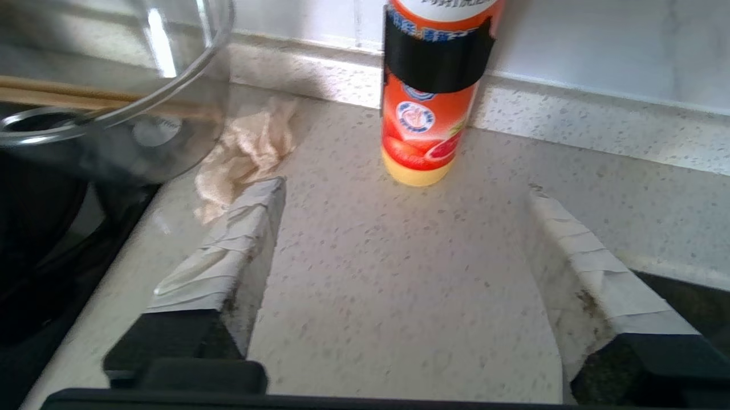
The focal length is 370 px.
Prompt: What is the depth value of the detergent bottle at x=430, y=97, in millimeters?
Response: Approximately 194 mm.

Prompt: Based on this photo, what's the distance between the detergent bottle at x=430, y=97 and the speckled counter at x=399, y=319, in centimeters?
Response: Approximately 12.5 cm.

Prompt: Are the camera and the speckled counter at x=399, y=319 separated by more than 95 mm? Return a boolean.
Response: True

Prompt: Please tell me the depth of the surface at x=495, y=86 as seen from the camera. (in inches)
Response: Approximately 10.7 in.

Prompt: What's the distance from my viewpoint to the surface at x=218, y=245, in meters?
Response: Approximately 0.094 m.

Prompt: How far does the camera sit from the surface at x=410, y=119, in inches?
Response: Approximately 8.4 in.

